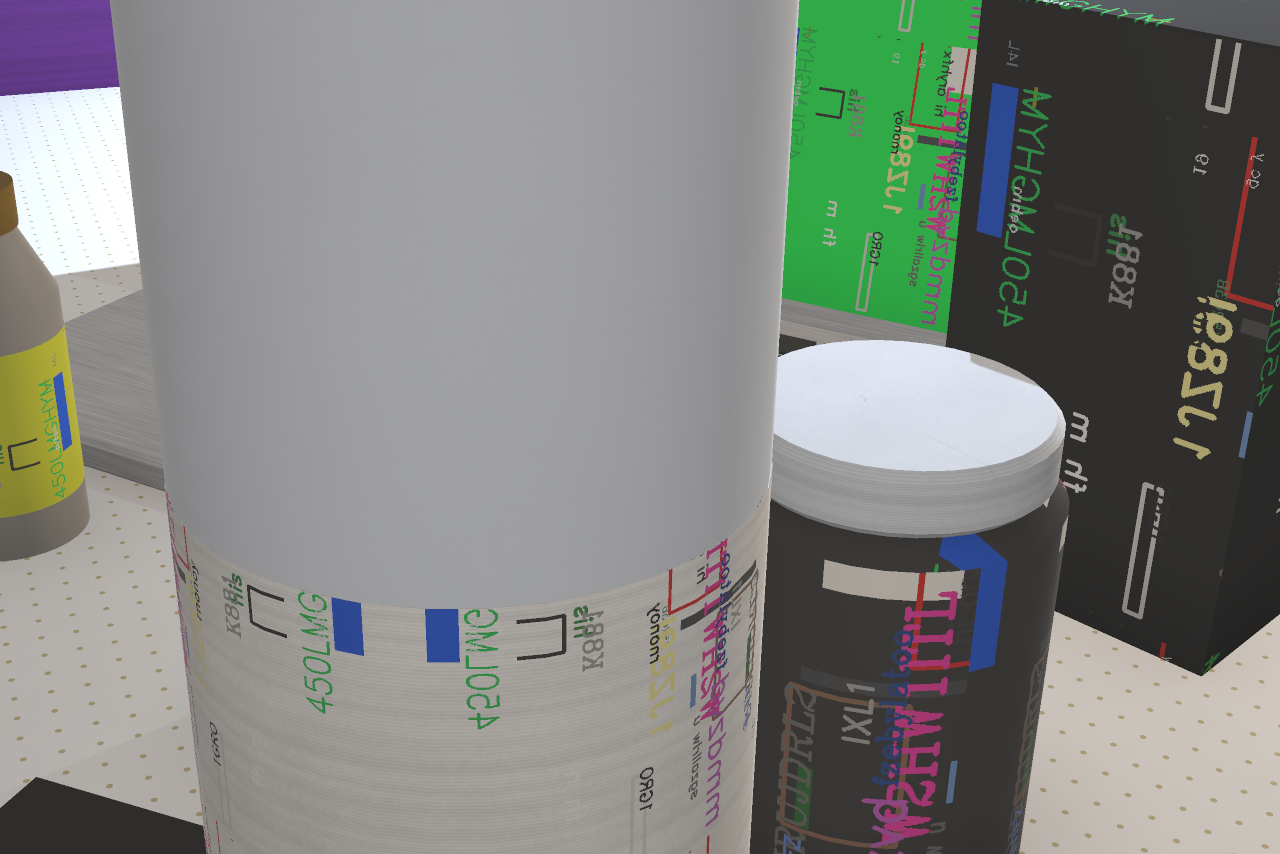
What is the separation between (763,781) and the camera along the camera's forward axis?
0.376 meters

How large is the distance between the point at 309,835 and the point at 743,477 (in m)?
0.077

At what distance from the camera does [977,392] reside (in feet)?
1.213

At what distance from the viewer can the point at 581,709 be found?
225 millimetres

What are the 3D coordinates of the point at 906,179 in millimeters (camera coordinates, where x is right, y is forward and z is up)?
(100, 644, 93)

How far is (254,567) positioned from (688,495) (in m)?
0.056

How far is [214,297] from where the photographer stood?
0.206m

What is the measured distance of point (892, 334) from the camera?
0.659m

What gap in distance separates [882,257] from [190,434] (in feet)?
1.519

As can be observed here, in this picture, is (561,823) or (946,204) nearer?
(561,823)

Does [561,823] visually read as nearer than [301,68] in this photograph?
No

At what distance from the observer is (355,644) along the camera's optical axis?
8.59 inches

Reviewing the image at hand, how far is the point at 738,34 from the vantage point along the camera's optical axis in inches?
7.88

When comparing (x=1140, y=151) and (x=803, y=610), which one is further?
(x=1140, y=151)

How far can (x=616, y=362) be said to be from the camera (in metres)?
0.206

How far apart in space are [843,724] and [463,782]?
0.487 feet

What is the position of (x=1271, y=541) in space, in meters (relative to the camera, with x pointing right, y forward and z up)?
(0.178, 0.484, -0.032)

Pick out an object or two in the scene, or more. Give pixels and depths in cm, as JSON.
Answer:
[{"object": "jar", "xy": [905, 601], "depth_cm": 34.3}]
